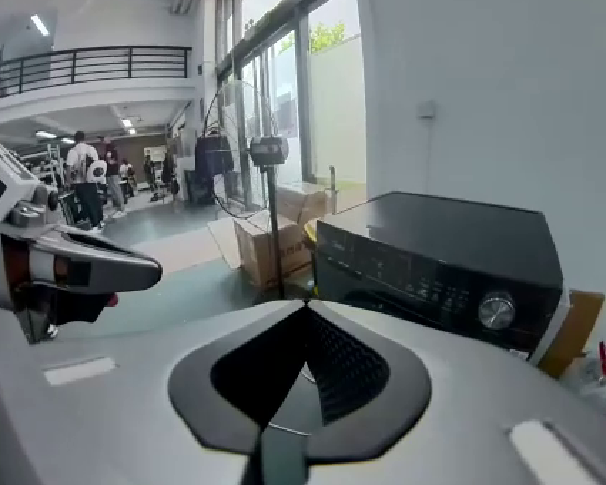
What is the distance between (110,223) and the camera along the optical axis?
3.273 metres

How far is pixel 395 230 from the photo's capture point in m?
0.493

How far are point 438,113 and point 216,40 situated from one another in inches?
165.85

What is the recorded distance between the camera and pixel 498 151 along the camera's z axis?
25.84 inches

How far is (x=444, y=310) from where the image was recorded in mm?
370

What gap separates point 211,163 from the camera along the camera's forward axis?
3.181m

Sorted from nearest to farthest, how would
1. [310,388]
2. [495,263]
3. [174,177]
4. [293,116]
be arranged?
[495,263]
[310,388]
[293,116]
[174,177]

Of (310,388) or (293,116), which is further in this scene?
(293,116)

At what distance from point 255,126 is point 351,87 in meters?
1.627

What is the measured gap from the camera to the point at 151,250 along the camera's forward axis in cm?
227.3

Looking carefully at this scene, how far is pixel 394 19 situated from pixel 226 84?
3098mm

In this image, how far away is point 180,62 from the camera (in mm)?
3154

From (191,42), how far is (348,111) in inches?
170.66

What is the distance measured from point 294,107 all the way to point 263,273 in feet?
5.374

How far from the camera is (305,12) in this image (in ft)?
4.350

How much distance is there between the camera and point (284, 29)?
1.603 metres

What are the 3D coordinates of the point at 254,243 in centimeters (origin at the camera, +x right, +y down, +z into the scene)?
(-32.3, 0.9, 144.1)

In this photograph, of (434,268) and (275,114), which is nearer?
(434,268)

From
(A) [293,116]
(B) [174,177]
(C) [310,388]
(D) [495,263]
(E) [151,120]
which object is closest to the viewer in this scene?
(D) [495,263]

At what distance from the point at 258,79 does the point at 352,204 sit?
2.081m

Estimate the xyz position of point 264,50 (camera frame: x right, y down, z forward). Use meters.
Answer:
(-0.500, -2.285, 1.960)

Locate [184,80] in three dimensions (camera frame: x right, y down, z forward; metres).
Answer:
(-2.509, -3.196, 3.338)

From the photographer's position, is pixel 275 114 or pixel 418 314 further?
pixel 275 114
